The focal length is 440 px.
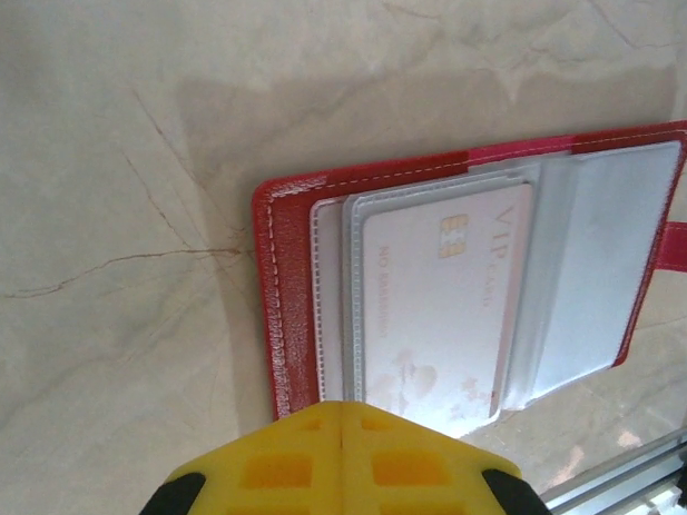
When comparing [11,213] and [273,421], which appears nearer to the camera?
[11,213]

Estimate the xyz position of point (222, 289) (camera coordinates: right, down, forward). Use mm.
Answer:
(-28, 8, 101)

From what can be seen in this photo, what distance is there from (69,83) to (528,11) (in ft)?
0.350

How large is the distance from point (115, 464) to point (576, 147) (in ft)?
0.505

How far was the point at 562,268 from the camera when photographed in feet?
0.476

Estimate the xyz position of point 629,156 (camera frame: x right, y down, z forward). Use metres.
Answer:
(0.092, -0.032, 0.140)

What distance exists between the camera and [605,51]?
12.8cm

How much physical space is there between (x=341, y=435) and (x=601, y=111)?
0.421 ft

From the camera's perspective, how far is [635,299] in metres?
0.174

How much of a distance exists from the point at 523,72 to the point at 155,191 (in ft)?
0.324

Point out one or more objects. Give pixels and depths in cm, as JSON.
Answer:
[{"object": "card holder", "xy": [280, 326], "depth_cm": 10.6}]

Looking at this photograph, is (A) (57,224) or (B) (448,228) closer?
(A) (57,224)

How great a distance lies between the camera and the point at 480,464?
0.065m

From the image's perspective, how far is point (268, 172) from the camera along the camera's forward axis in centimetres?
9.6

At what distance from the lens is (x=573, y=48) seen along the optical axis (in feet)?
0.402

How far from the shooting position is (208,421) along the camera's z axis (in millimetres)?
113

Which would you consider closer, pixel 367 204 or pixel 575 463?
pixel 367 204

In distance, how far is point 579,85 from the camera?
5.07 inches
